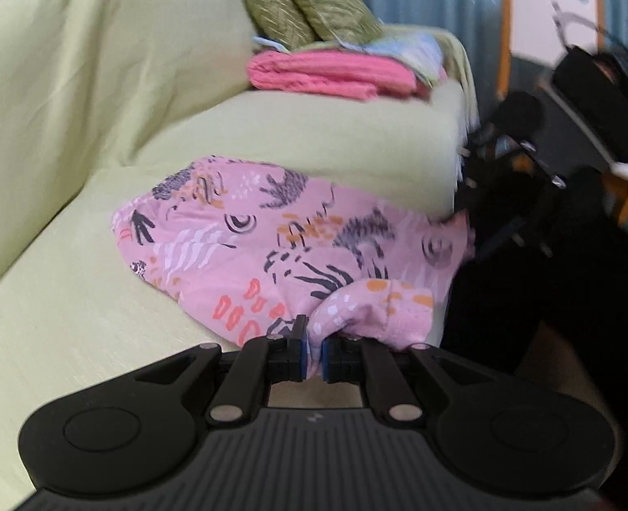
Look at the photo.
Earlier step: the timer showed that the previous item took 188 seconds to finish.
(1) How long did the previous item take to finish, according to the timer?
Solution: 188 seconds
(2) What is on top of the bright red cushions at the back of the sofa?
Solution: The cushions at the back of the sofa are green, not bright red.
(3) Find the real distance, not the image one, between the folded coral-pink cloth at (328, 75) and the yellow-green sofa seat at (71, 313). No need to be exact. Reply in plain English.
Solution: I'd say 651 millimeters.
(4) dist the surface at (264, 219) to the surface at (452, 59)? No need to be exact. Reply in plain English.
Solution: Looks like 937 millimeters.
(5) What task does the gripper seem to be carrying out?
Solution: It seems to be handling or folding a piece of patterned fabric on a sofa.
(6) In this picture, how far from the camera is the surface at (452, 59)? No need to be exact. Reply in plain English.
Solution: Looks like 780 millimeters.
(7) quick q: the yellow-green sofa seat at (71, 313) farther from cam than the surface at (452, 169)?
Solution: Nope
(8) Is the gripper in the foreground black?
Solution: Yes, the gripper in the foreground is black.
